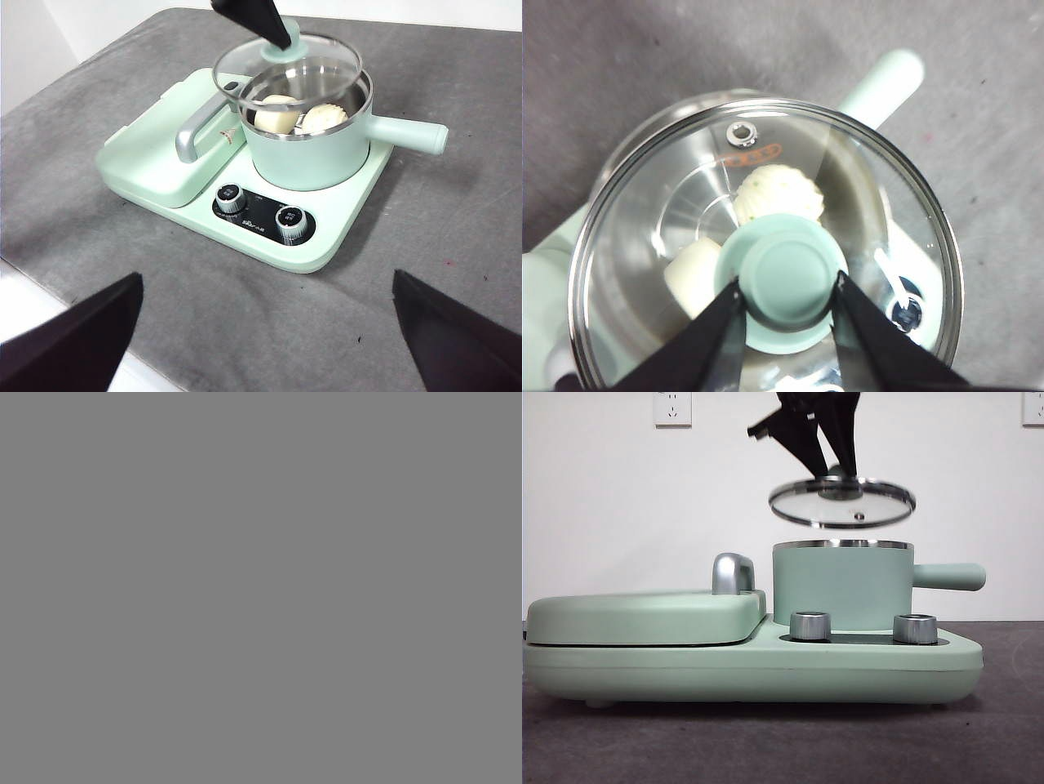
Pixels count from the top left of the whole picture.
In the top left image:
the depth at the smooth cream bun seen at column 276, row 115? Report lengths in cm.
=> Around 43.7 cm
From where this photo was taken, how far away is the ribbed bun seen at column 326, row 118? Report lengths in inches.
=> Around 16.4 in
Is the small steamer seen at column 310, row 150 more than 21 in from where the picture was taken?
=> Nope
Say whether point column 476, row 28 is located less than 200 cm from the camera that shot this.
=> Yep
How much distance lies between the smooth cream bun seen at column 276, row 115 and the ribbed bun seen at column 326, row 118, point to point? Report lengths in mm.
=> Around 59 mm
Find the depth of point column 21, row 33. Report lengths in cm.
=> Around 138.2 cm
